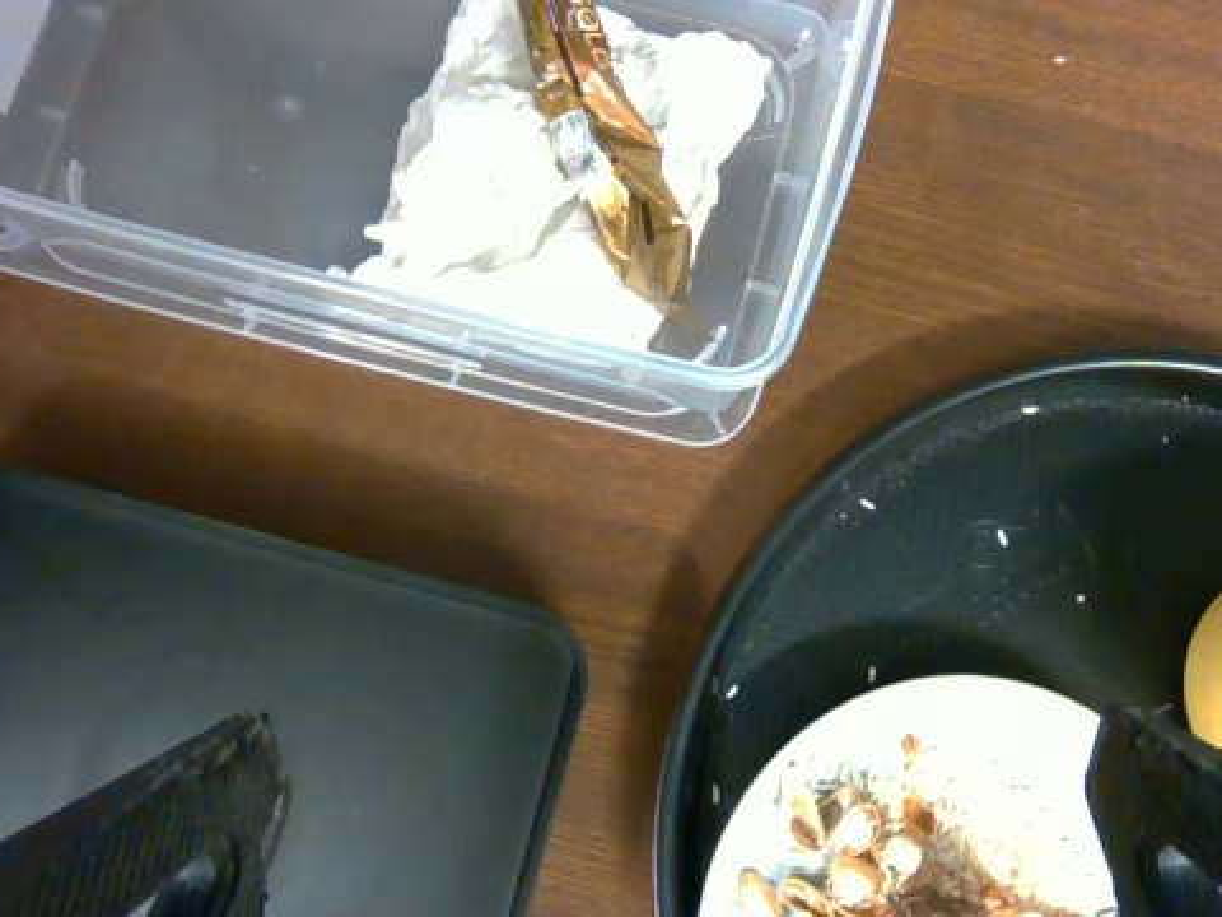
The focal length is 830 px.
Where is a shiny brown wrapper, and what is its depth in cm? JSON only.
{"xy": [604, 141], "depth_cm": 29.7}
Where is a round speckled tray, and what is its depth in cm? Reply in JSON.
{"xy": [1017, 543], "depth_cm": 31.9}
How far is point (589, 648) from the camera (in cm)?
31.4
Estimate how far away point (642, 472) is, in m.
0.323
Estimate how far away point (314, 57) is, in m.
0.340
